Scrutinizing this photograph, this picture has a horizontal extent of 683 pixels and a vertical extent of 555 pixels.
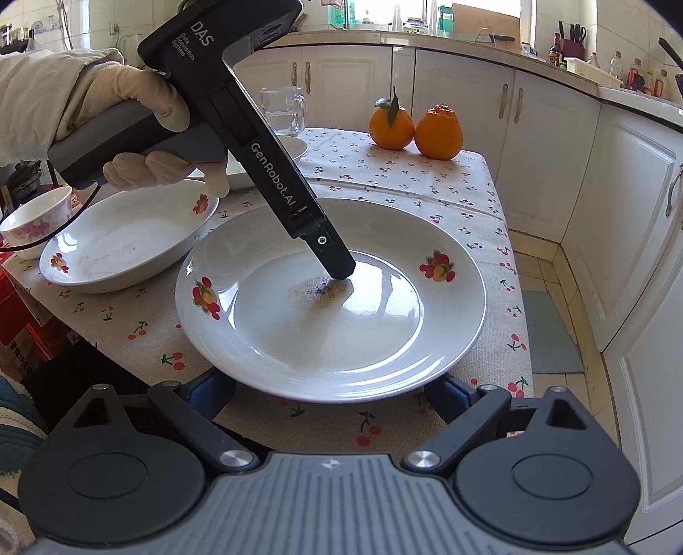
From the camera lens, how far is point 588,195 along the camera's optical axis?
0.87 metres

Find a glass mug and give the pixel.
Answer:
(283, 109)

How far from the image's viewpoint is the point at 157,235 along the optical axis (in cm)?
26.2

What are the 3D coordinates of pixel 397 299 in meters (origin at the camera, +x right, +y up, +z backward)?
(0.041, -0.004, -0.191)

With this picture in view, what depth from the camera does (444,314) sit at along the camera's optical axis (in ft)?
0.54

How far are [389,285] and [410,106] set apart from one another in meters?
1.12

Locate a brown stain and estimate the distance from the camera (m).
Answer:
[318,293], 0.196 m

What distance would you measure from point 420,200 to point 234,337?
257 mm

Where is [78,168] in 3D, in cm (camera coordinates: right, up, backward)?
(-15.3, 7.6, -13.6)

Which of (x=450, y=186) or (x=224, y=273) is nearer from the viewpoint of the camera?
(x=224, y=273)

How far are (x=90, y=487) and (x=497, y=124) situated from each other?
4.310ft

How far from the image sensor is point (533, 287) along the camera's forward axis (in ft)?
3.48

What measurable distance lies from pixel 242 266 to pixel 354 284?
7.7 centimetres

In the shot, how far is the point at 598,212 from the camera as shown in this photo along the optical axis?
31.24 inches

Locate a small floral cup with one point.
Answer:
(36, 220)

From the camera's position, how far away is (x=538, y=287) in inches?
41.57

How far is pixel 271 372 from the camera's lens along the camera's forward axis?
5.56 inches

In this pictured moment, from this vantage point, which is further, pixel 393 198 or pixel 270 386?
pixel 393 198

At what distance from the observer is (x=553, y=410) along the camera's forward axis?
0.230 feet

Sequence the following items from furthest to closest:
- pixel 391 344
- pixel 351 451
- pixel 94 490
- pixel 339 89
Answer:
1. pixel 339 89
2. pixel 391 344
3. pixel 351 451
4. pixel 94 490
